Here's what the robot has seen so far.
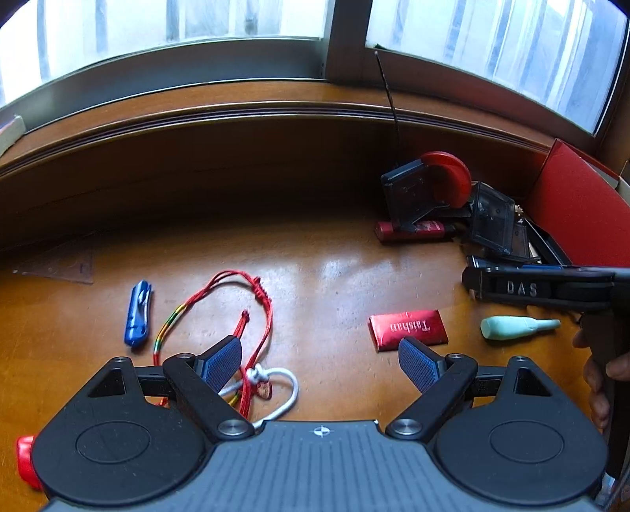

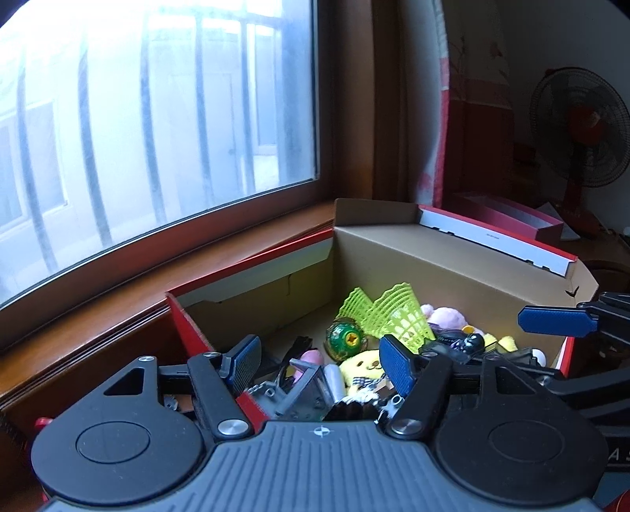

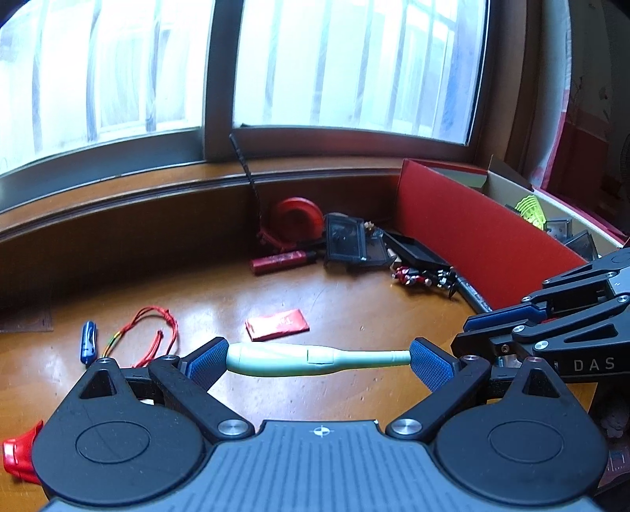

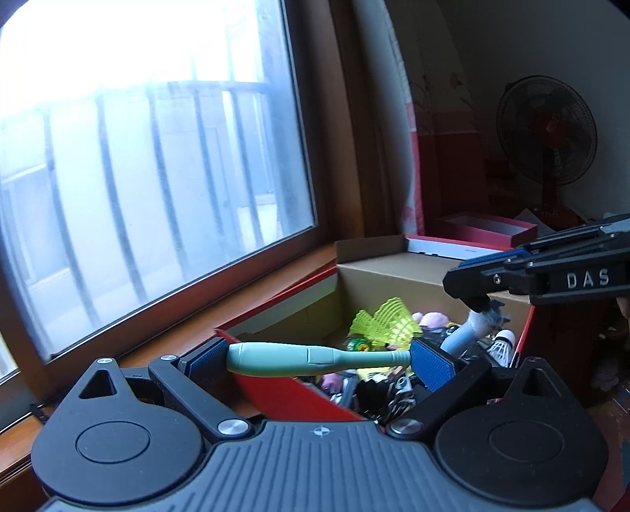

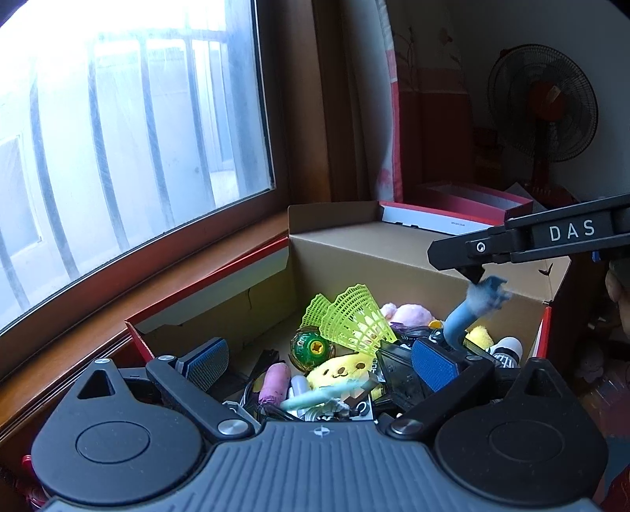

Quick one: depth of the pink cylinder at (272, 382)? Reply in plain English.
The pink cylinder at (272, 382) lies at roughly 28.4 centimeters from the camera.

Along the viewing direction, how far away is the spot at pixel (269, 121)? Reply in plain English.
The distance from the camera to the spot at pixel (269, 121) is 53.4 centimeters.

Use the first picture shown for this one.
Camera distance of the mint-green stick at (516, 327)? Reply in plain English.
The mint-green stick at (516, 327) is at a depth of 19.5 centimeters.

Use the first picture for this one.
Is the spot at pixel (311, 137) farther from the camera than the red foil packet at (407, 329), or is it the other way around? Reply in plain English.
Between the spot at pixel (311, 137) and the red foil packet at (407, 329), the greater distance from the camera belongs to the spot at pixel (311, 137).

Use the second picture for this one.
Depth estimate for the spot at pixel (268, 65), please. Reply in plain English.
The distance between the lens and the spot at pixel (268, 65) is 55.8 centimeters.

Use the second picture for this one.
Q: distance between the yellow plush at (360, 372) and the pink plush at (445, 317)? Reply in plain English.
Going straight from the yellow plush at (360, 372) to the pink plush at (445, 317) covers 10.5 centimeters.

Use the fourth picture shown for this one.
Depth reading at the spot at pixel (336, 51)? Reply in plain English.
As far as I can tell, the spot at pixel (336, 51) is 56.5 centimeters from the camera.

